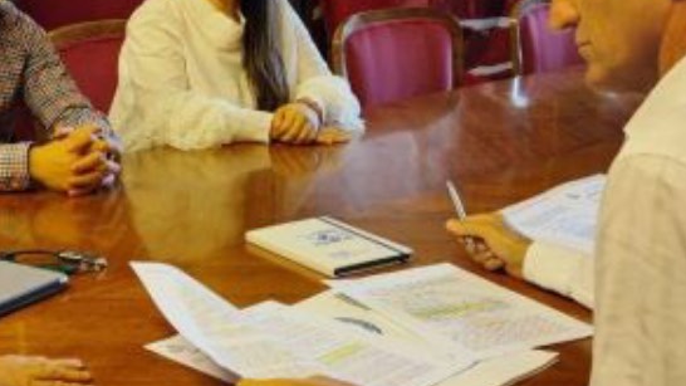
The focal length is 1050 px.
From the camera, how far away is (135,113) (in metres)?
2.60

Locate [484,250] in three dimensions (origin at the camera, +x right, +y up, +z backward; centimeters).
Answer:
(21, -9, -156)

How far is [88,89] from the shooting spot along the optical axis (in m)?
2.72

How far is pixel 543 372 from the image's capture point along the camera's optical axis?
1.22m

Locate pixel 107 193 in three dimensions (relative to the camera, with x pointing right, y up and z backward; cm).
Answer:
(-43, 0, -187)

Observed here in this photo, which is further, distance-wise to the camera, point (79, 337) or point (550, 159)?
point (550, 159)

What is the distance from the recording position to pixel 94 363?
1181 mm

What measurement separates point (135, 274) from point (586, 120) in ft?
4.60

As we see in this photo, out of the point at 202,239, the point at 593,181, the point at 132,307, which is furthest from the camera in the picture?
the point at 593,181

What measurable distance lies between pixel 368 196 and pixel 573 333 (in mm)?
640

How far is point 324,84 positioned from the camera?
8.22 feet

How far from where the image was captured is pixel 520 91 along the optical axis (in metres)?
2.85

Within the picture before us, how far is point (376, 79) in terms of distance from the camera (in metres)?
3.05

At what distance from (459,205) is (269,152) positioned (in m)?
0.55

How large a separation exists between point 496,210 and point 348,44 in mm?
1277

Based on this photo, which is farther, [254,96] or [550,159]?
[254,96]

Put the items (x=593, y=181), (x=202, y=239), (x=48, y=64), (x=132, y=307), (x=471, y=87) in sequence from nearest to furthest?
1. (x=132, y=307)
2. (x=202, y=239)
3. (x=593, y=181)
4. (x=48, y=64)
5. (x=471, y=87)

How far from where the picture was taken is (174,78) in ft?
8.44

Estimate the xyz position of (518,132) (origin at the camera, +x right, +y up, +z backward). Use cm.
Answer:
(39, 14, -239)

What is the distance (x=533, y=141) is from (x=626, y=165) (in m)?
1.49

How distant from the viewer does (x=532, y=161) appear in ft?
7.07

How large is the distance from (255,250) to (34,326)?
39cm
